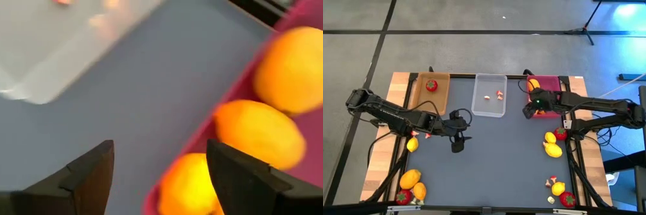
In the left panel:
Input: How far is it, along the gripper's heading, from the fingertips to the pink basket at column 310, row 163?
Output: 8.7 centimetres or so.
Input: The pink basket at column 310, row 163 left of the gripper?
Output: No.
